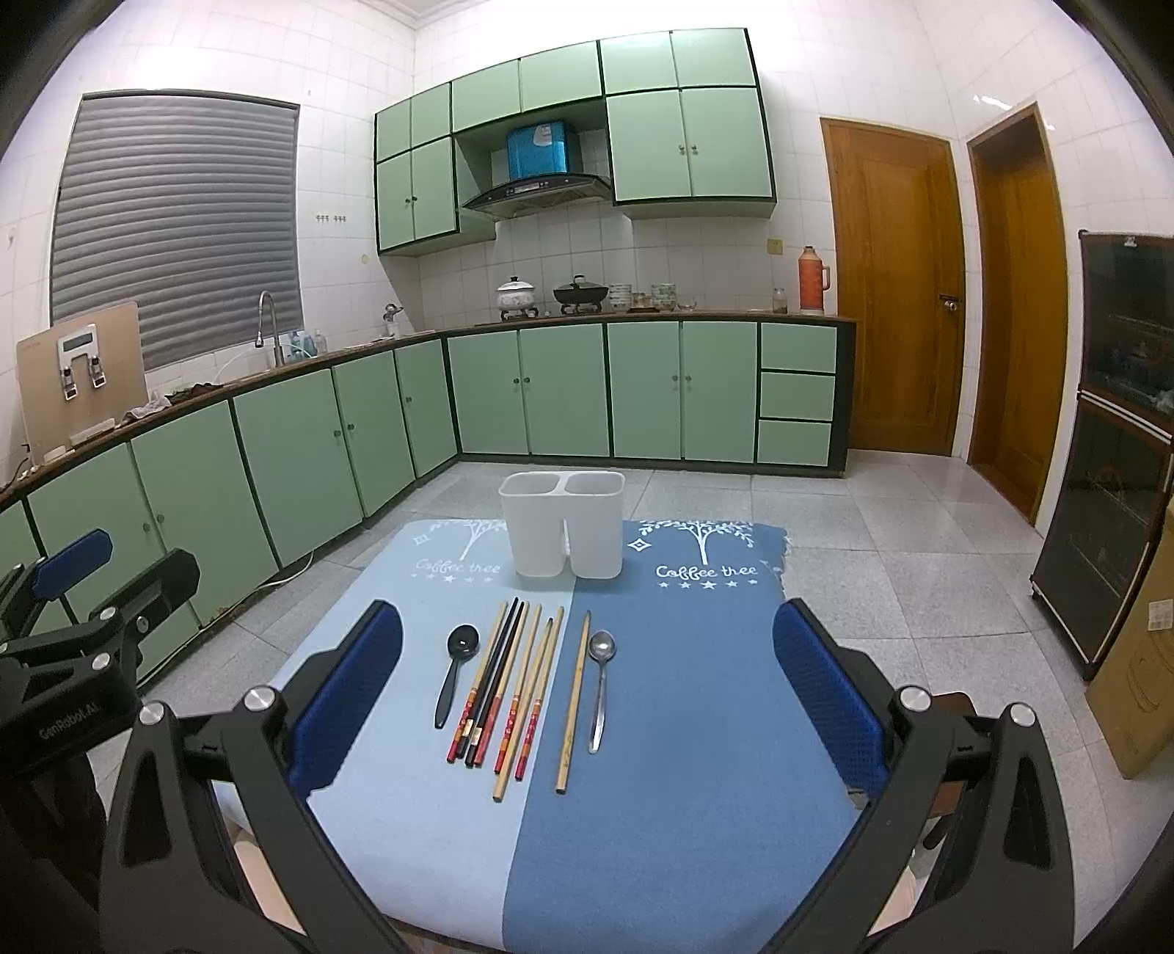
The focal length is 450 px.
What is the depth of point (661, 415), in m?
2.186
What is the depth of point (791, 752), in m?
0.302
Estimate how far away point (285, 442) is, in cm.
143.2
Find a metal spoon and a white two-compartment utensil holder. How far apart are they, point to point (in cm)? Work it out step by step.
Metal spoon: pixel (601, 647), depth ≈ 44.9 cm
White two-compartment utensil holder: pixel (540, 501), depth ≈ 53.6 cm
Gap across the image ≈ 16.6 cm
Depth gap = 53.6 − 44.9 = 8.7 cm
Straight-line distance = √(gap across the image² + depth gap²) = √(16.6² + 8.7²) = 18.7 cm
